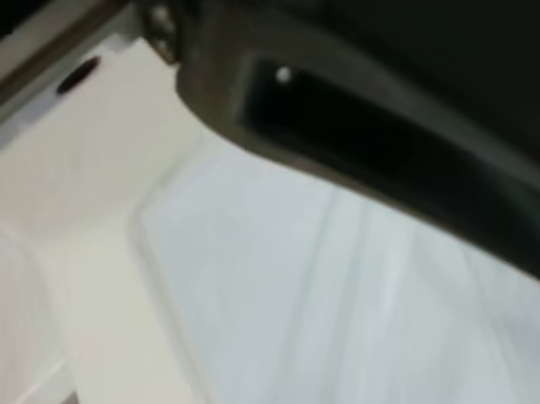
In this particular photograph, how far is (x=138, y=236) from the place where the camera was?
428mm

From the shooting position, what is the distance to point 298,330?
353mm

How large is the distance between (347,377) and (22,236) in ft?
0.683

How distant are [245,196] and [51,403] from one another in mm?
598

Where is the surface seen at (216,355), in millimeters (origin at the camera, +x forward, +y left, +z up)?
(379, 18, -53)

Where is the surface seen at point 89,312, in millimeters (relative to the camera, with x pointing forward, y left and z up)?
(441, 71, -44)

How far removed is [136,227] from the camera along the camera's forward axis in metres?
0.430

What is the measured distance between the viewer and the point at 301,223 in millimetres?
363

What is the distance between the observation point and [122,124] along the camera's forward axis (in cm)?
45.3

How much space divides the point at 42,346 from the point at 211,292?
609 mm

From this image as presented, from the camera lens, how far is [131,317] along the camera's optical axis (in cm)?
42.0

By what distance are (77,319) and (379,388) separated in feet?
0.541

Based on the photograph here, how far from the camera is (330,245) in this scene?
35.1 cm

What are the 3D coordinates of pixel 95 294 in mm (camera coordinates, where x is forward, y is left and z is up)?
(440, 69, -37)

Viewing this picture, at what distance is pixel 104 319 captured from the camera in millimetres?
432

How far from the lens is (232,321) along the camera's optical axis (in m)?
0.377

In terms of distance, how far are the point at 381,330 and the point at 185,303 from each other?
9.6 cm

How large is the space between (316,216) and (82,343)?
13.0 centimetres
